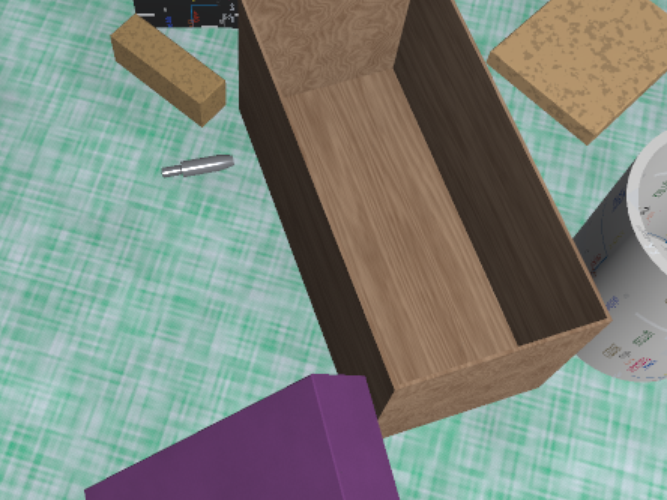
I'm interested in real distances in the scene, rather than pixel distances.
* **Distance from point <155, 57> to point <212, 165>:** 7 cm
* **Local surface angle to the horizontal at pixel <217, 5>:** 90 deg
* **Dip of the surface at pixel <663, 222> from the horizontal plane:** 90 deg
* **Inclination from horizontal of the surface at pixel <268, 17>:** 90 deg
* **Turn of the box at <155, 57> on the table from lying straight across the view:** 39 deg
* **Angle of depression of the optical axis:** 65 deg
